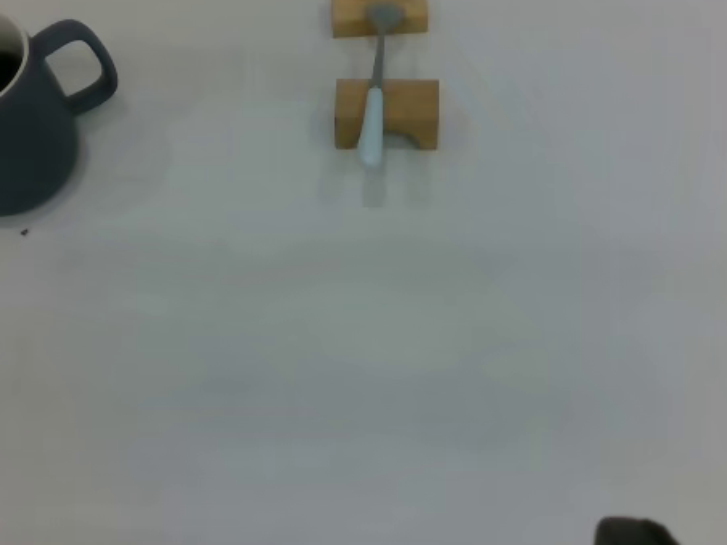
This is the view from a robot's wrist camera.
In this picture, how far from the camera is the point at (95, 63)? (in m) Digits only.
0.621
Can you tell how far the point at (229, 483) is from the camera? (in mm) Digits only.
484
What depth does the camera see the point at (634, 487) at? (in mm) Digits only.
486
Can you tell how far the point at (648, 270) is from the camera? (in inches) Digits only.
21.7
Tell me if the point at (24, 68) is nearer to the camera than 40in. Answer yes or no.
yes
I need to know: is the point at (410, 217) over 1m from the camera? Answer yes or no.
no
